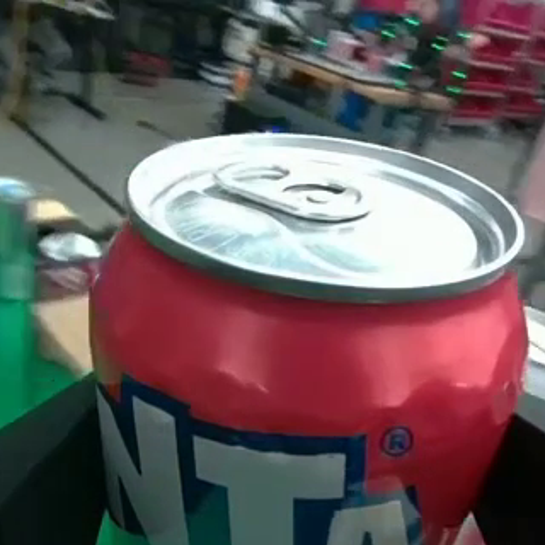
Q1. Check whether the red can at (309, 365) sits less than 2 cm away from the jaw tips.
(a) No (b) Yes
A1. (a)

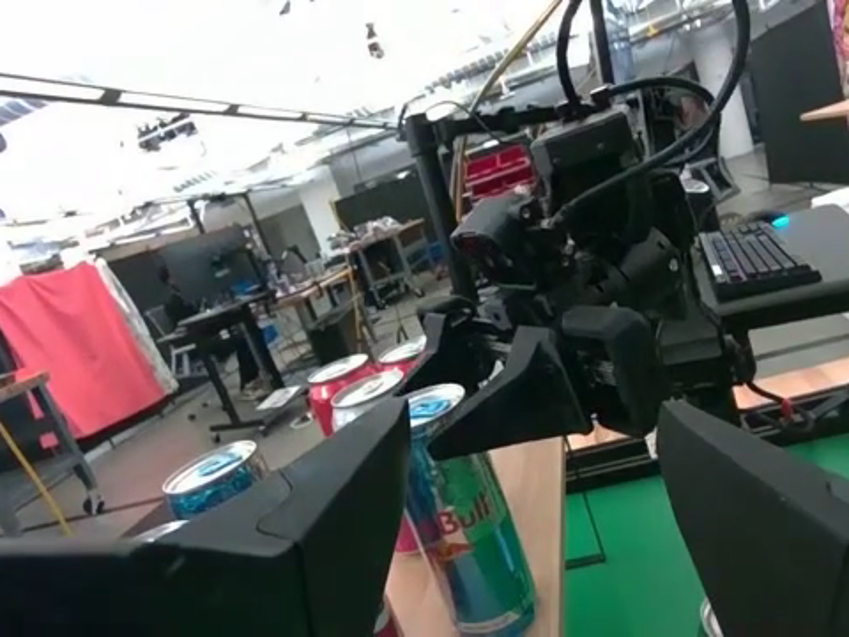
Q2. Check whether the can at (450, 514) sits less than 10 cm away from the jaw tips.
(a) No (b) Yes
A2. (a)

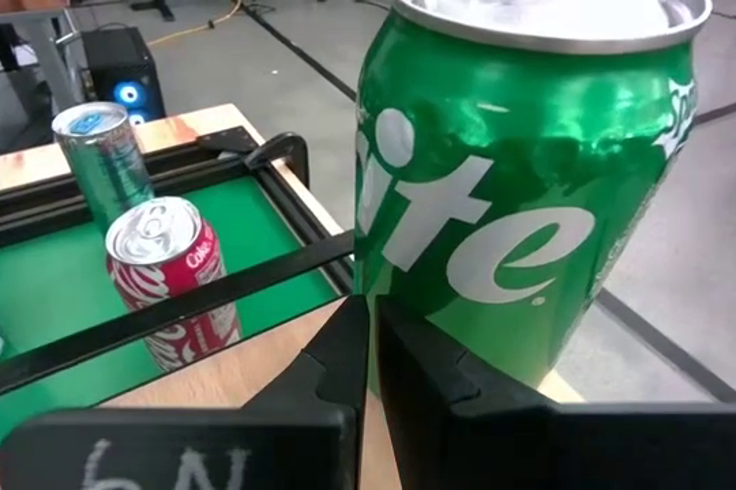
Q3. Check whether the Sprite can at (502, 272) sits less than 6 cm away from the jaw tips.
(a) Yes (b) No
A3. (a)

